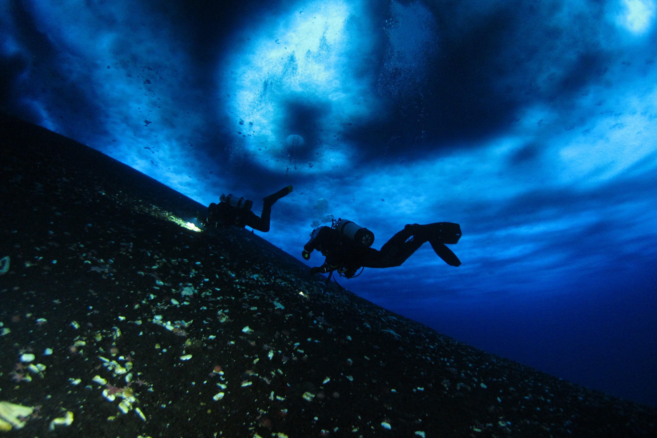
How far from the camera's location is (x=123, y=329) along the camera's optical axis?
3.12 meters

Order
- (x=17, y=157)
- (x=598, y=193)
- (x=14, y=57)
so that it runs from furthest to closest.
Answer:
1. (x=598, y=193)
2. (x=14, y=57)
3. (x=17, y=157)

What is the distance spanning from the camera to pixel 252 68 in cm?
1099

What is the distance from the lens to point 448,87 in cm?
1085

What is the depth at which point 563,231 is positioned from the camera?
26.2 meters

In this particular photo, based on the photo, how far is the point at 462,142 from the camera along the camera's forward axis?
45.4 feet

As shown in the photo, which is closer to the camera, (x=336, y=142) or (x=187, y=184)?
(x=336, y=142)

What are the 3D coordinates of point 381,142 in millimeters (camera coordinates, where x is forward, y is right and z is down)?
(14156, 3294, -4764)

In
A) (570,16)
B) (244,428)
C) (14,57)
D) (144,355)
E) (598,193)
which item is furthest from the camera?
(598,193)

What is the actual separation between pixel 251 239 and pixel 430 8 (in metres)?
11.7

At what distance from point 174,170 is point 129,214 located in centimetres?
1337

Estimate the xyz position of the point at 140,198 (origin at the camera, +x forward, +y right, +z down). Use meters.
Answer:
(8.10, -6.72, -0.72)

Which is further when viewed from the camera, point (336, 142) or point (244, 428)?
point (336, 142)

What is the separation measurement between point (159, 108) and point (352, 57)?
453 inches

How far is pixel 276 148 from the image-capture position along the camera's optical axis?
50.2 feet

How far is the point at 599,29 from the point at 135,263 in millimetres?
17437

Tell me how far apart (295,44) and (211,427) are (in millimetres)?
12421

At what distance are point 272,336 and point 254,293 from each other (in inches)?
55.7

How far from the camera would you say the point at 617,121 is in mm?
13047

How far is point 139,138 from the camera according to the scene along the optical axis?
50.3 ft

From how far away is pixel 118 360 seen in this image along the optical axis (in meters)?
2.72

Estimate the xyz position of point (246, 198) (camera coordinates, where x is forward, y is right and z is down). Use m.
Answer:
(21.06, -7.62, -1.91)

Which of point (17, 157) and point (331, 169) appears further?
point (331, 169)
